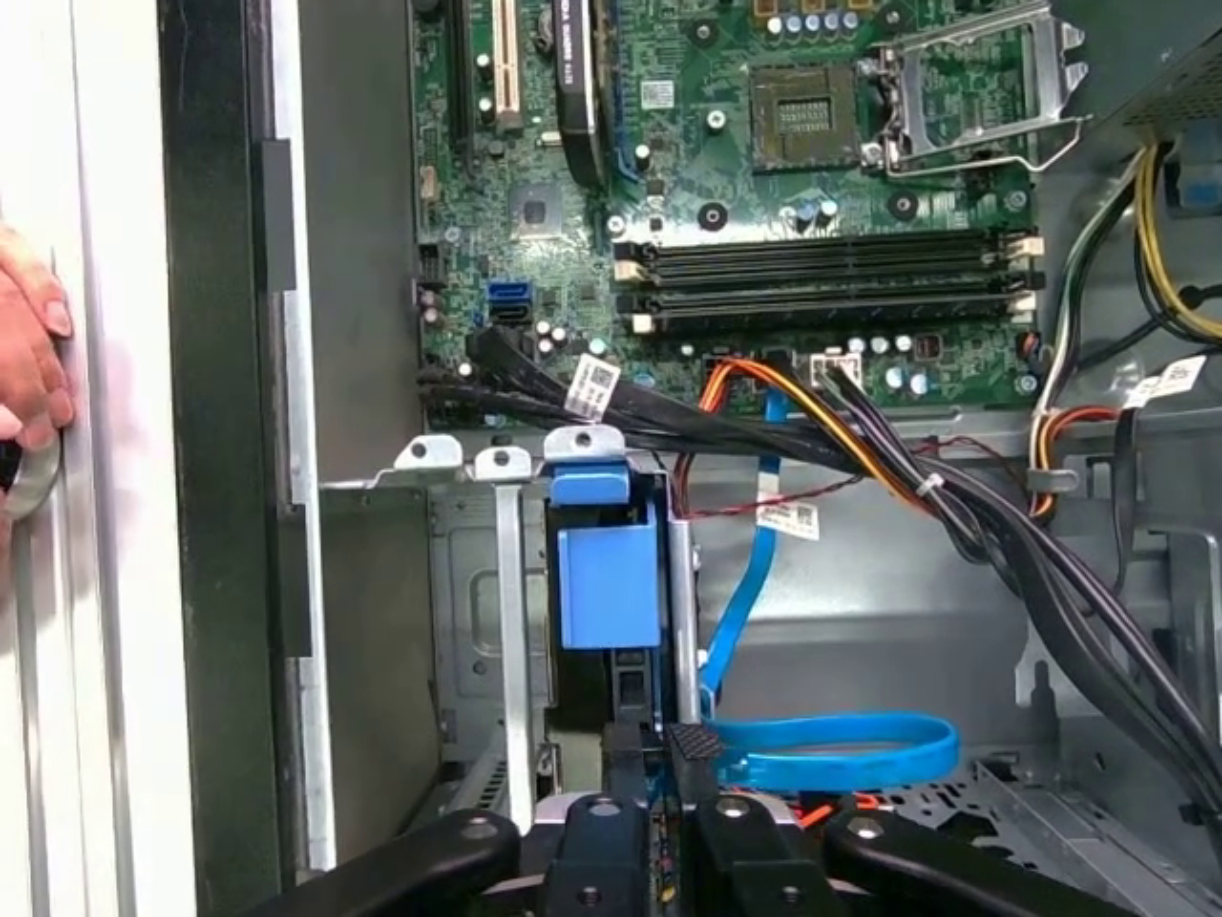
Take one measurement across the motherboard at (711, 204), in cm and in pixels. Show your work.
Physical size ≈ 24.4 cm
Edges: (419, 204), (1032, 204)
Size in pixels = 1032 − 419 = 613 px
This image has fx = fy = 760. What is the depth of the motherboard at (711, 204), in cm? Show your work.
Distance from the camera = focal length × physical size / size in pixels = 760 × 24.4 / 613 = 30.3 cm
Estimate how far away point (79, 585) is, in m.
0.338
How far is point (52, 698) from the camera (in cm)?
33.9
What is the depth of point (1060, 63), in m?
0.271
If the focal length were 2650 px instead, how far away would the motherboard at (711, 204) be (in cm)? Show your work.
Distance from the camera = focal length × physical size / size in pixels = 2650 × 24.4 / 613 = 105.5 cm
